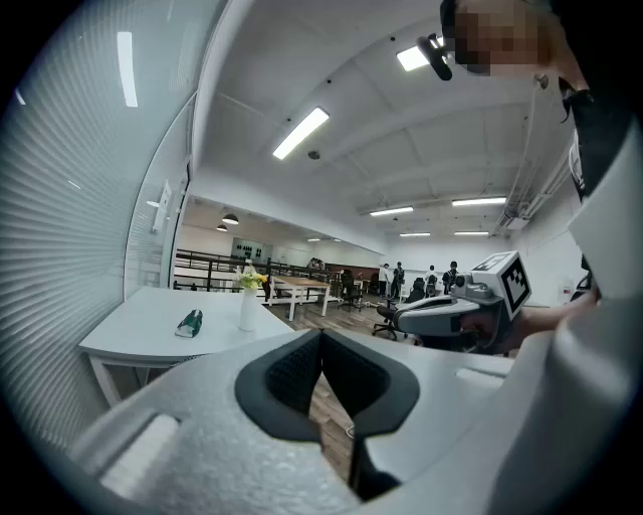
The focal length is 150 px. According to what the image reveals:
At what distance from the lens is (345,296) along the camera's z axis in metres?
4.091

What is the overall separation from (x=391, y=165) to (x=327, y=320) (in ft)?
12.637

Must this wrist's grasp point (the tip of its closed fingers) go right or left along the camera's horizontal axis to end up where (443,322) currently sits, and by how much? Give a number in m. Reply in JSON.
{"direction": "right", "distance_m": 0.123}

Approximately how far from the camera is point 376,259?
240.25 inches

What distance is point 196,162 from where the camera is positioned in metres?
2.229

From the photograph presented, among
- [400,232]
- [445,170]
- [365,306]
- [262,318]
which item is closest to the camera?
[262,318]

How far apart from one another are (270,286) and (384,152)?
4.076 meters

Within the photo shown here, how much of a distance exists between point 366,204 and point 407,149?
2.398 m

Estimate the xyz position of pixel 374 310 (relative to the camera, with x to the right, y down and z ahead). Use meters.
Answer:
(1.584, 1.648, 4.134)

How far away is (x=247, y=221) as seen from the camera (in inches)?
190.01

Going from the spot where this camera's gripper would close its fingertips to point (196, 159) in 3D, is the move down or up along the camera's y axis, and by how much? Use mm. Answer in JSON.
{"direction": "up", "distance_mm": 1889}

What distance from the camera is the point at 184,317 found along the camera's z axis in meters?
0.661

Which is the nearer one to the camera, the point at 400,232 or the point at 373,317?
the point at 373,317

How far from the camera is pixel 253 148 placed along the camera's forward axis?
10.301 ft

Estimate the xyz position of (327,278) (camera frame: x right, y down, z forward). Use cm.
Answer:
(22.8, 79.3, 492.8)

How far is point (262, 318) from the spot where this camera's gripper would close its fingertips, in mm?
1015

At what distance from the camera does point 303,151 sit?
123.37 inches

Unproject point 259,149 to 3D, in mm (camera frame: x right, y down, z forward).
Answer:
(-1509, -2622, 3193)

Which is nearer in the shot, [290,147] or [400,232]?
[290,147]

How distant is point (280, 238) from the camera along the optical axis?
17.599 feet

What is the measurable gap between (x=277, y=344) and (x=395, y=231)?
6.597 metres

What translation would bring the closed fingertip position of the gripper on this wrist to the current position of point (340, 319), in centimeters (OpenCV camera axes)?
(44.3, 142.4, 313.1)

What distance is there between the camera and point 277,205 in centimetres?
375.6

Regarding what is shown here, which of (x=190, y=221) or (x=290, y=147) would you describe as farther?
(x=190, y=221)

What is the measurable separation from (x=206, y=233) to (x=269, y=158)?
3.018 meters

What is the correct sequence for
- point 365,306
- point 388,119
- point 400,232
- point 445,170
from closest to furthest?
point 388,119, point 445,170, point 365,306, point 400,232

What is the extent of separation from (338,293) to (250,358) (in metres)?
5.044
